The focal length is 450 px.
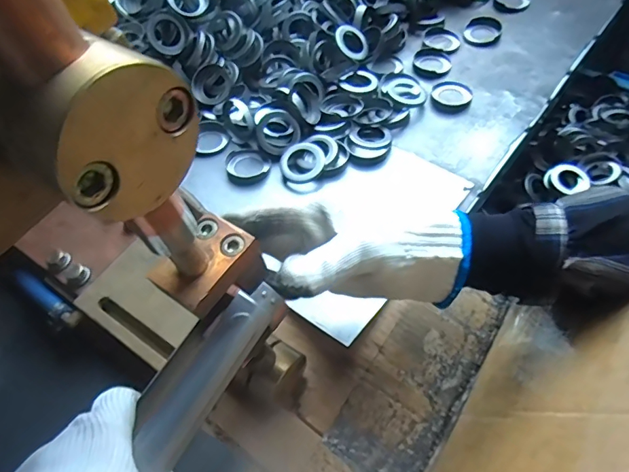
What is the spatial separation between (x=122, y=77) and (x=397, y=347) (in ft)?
1.168

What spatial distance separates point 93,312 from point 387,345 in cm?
26.5

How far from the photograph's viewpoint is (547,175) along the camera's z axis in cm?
65.0

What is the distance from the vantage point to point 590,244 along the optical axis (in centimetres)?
31.5

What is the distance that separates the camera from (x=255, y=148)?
0.565 meters

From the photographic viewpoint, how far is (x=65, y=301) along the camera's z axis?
408 millimetres

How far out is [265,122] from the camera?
1.789 ft

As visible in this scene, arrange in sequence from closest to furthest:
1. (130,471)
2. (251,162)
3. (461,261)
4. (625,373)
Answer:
(130,471)
(625,373)
(461,261)
(251,162)

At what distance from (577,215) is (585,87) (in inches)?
22.26

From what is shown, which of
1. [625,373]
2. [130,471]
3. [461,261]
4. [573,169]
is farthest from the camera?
[573,169]

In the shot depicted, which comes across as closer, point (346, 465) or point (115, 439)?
point (115, 439)

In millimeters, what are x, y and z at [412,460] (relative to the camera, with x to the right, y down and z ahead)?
(84, 192, 390)

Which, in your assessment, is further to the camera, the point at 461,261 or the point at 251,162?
the point at 251,162

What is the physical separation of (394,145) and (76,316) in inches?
15.46

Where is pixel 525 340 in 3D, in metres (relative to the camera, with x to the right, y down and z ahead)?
(0.181, 0.090, 0.390)

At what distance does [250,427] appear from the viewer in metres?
0.392

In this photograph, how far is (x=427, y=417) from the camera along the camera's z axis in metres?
0.404

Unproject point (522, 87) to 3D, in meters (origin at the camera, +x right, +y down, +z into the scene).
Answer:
(0.274, -0.195, 0.597)

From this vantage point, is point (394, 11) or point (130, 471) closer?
point (130, 471)

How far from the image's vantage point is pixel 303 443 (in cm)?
39.0

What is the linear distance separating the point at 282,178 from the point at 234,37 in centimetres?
24.7

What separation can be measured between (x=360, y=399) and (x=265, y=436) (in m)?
0.089

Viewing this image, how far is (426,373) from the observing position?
0.419 meters
